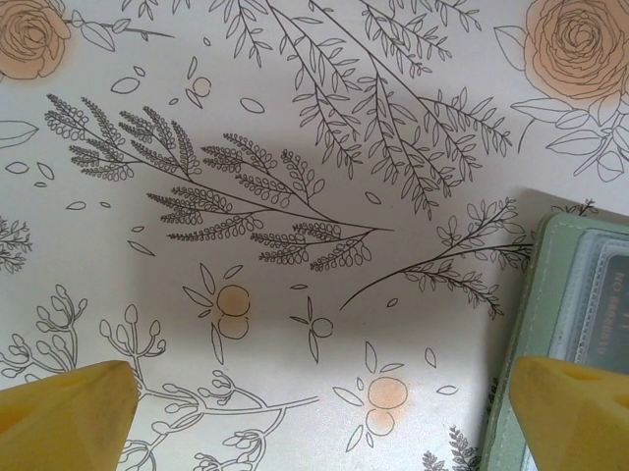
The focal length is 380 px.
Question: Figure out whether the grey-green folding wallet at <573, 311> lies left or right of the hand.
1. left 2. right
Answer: 2. right

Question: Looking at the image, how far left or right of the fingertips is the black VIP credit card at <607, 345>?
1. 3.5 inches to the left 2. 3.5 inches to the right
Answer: 2. 3.5 inches to the right

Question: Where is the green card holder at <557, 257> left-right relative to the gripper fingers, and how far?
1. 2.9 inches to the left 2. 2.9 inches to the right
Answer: 2. 2.9 inches to the right

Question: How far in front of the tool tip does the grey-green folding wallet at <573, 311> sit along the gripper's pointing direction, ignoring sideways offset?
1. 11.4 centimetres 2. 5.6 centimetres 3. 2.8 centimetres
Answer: 3. 2.8 centimetres

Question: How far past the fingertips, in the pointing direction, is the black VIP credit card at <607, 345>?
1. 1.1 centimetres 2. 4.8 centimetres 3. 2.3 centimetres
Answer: 3. 2.3 centimetres

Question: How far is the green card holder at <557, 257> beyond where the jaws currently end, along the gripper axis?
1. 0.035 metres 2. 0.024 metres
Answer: 1. 0.035 metres

